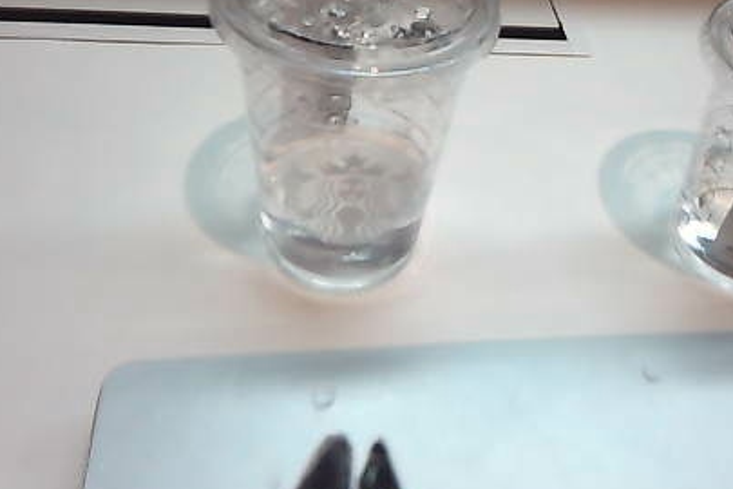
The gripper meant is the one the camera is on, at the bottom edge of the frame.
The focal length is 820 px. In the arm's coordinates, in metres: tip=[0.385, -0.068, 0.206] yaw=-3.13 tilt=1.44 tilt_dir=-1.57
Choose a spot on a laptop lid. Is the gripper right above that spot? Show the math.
Laptop lid: pixel (567, 448)
Going straight down, the gripper lands: below the picture
Error right in the picture ≈ 0.065 m
Error up in the picture ≈ 0.103 m
Picture right, in the arm's axes = (cos(yaw), sin(yaw)) = (cos(-3.13), sin(-3.13)) = (-1.000, -0.012)
Picture up, in the arm's axes = (-sin(yaw), cos(yaw)) = (0.012, -1.000)
Move = error right × picture right + error up × picture up = 0.065 × (-1.000, -0.012) + 0.103 × (0.012, -1.000) = (-0.064, -0.104) m
Goal = tip + move = (0.385, -0.068) + (-0.064, -0.104) = (0.321, -0.172) m
Length of the move = √((-0.064)² + (-0.104)²) = 0.122 m
Lined up (within 0.02 m)? 0.122 ≥ 0.02, so no
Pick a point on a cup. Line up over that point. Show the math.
Cup: pixel (352, 93)
Going straight down, the gripper lands: below the picture
Error right in the picture ≈ -0.014 m
Error up in the picture ≈ 0.159 m
Picture right, in the arm's axes = (cos(yaw), sin(yaw)) = (cos(-3.13), sin(-3.13)) = (-1.000, -0.012)
Picture up, in the arm's axes = (-sin(yaw), cos(yaw)) = (0.012, -1.000)
Move = error right × picture right + error up × picture up = -0.014 × (-1.000, -0.012) + 0.159 × (0.012, -1.000) = (0.016, -0.159) m
Goal = tip + move = (0.385, -0.068) + (0.016, -0.159) = (0.401, -0.227) m
Length of the move = √(0.016² + (-0.159)²) = 0.160 m
Lined up to begin with (within 0.02 m)? 0.160 ≥ 0.02, so no
